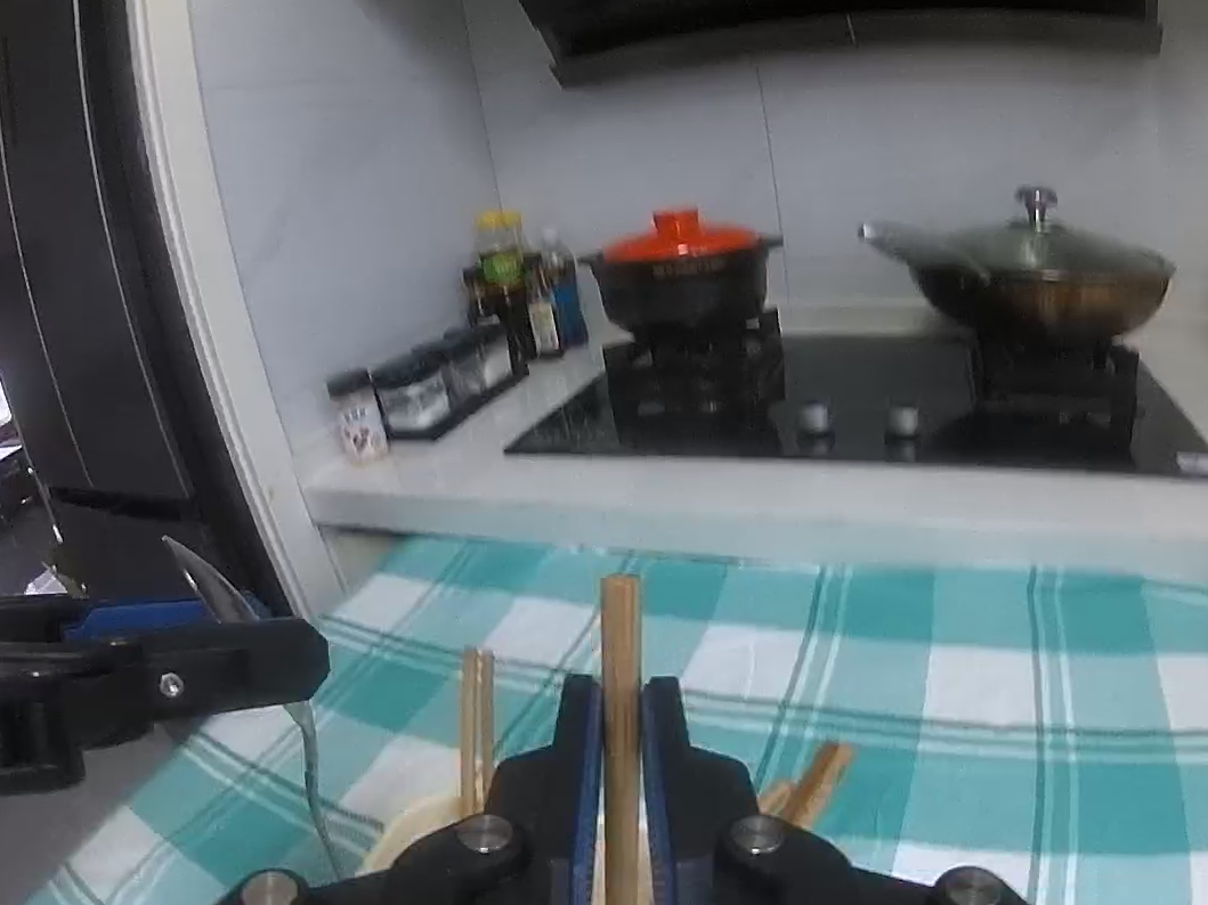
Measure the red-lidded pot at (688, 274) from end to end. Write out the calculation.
Actual span ≈ 19.7 cm
Edge pixels: (598, 283), (767, 257)
Span in the image = sqrt((767 - 598)^2 + (283 - 257)^2) = 171 px
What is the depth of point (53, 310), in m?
0.814
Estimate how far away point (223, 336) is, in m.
0.660
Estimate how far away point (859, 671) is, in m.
0.447
